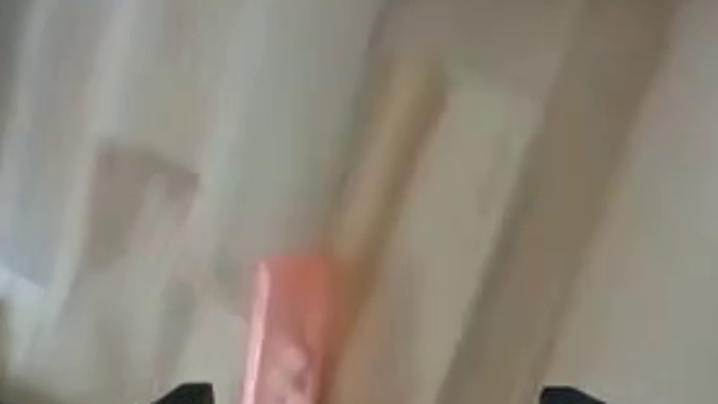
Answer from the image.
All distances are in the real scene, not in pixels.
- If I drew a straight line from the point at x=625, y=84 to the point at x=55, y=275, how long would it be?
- approximately 183 mm
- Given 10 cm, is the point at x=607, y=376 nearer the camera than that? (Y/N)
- N
